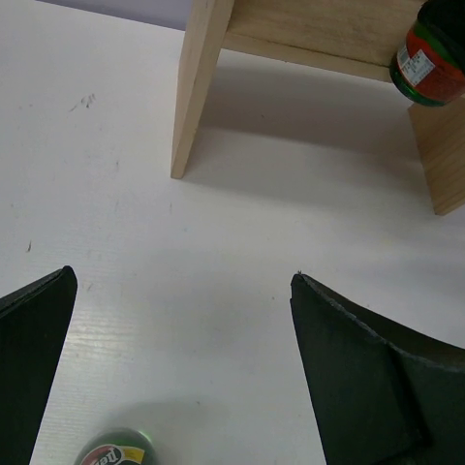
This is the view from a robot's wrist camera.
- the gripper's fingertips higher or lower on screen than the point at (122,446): higher
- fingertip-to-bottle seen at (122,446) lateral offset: left 1.8 inches
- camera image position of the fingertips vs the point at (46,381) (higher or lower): higher
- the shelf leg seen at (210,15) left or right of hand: right
